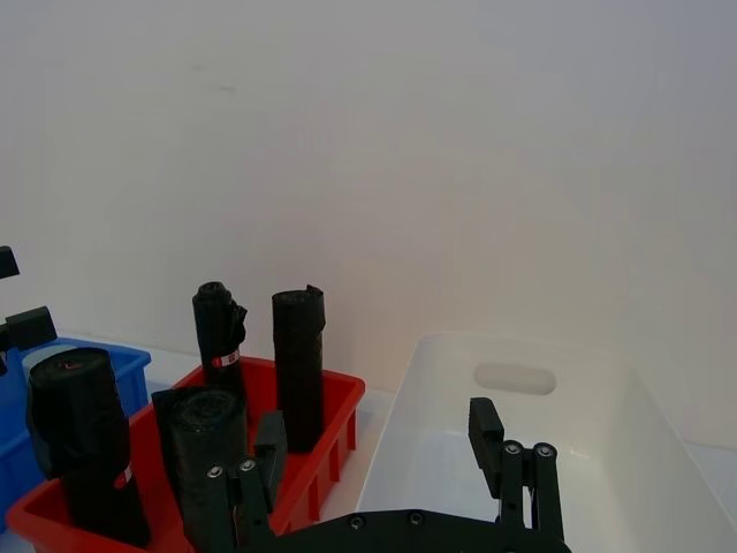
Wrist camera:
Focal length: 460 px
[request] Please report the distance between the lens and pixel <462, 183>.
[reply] around 46.3cm
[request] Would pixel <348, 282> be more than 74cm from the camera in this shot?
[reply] no
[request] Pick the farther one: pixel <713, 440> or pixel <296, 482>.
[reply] pixel <713, 440>
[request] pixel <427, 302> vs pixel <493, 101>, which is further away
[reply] pixel <427, 302>
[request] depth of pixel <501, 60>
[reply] around 41.8cm
